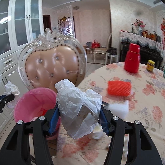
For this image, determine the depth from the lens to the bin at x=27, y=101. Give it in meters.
0.343 meters

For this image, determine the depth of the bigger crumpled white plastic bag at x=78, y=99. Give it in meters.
0.095 meters

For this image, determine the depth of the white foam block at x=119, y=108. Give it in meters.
0.247 meters

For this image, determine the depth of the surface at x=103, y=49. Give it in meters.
2.628 meters

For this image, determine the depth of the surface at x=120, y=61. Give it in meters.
2.191 meters

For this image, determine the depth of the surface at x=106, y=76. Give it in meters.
0.520 meters

